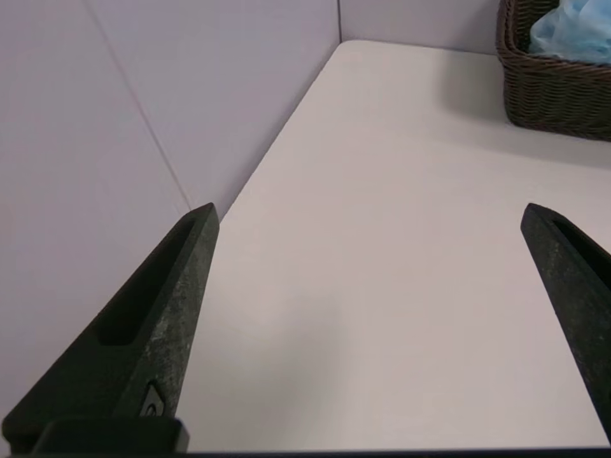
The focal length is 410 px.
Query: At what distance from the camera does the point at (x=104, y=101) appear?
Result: 10.7 inches
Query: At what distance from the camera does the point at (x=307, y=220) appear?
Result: 16.0 inches
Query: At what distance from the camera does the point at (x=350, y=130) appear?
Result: 19.1 inches
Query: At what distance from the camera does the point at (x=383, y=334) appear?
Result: 12.7 inches
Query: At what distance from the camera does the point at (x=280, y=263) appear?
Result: 15.0 inches
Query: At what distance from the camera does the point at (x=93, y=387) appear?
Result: 2.7 inches
